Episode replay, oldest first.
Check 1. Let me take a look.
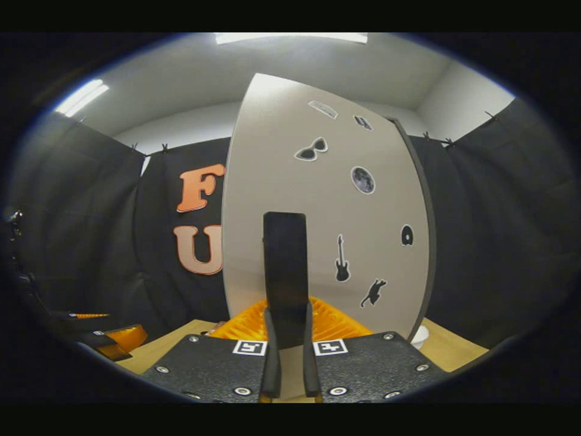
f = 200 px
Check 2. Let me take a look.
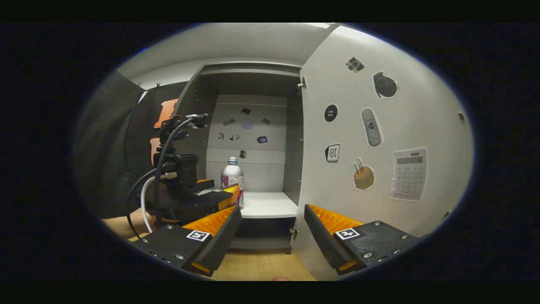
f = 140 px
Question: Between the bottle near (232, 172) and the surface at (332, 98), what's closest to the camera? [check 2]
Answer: The surface at (332, 98)

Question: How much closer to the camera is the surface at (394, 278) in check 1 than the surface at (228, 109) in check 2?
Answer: 8.0 cm

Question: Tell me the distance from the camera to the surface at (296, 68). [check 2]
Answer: 16.1 cm

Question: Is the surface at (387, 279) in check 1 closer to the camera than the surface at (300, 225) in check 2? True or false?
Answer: False

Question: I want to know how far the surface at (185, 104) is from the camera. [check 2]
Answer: 12.7 cm

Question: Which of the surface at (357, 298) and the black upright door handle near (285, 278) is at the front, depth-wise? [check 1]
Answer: The black upright door handle near (285, 278)

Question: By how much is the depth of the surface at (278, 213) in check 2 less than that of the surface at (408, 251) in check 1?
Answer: 2.6 cm

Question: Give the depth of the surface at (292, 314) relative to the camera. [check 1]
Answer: 11.7 cm

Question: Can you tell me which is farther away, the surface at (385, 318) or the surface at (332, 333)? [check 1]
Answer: The surface at (385, 318)

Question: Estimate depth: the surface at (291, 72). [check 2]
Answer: 16.0 cm

